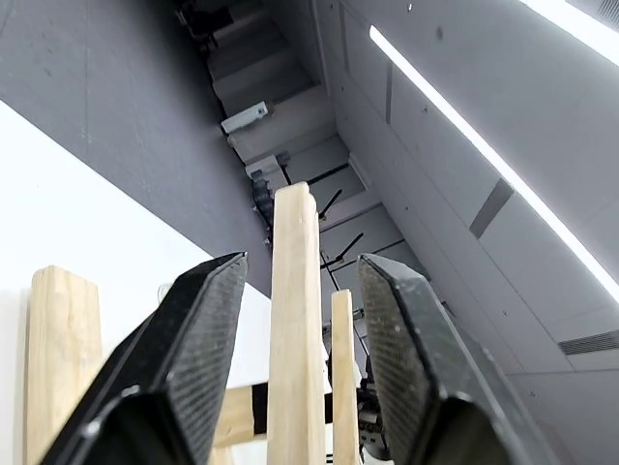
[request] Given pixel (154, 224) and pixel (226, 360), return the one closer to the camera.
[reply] Pixel (226, 360)
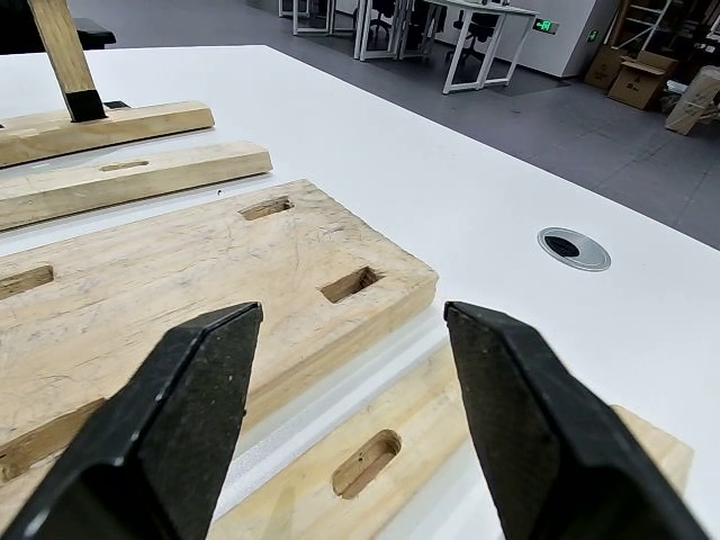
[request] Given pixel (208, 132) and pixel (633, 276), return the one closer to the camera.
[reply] Pixel (633, 276)
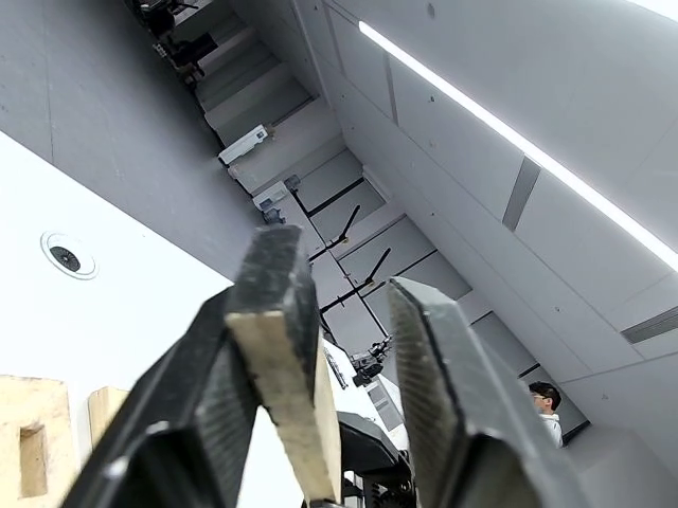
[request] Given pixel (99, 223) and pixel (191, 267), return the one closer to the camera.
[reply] Pixel (99, 223)
